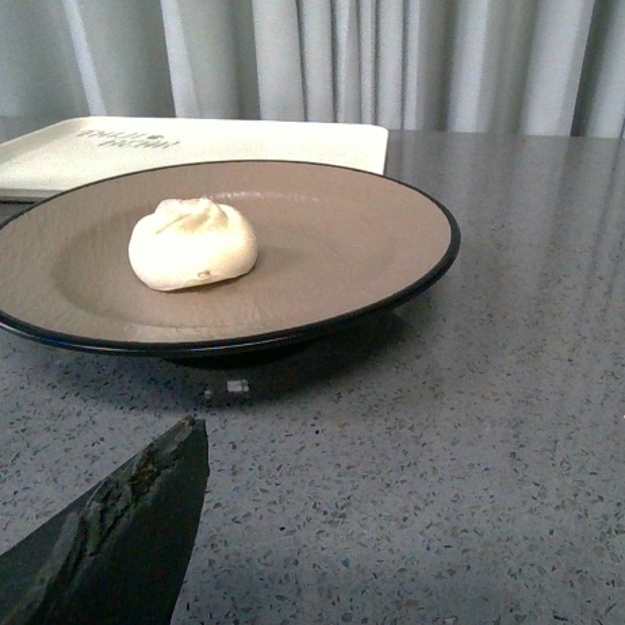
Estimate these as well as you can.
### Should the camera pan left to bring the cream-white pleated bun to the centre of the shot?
Yes

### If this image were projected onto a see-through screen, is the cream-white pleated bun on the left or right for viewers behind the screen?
Right

